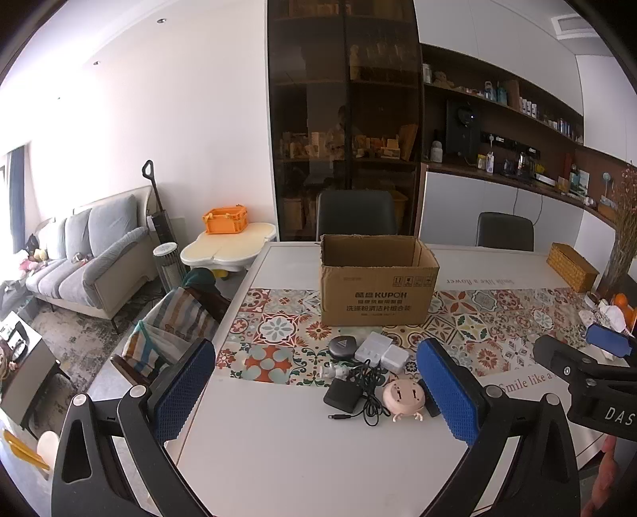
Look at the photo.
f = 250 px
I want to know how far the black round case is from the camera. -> 44cm
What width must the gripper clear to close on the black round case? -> 6cm
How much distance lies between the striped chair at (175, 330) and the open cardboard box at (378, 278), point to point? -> 47cm
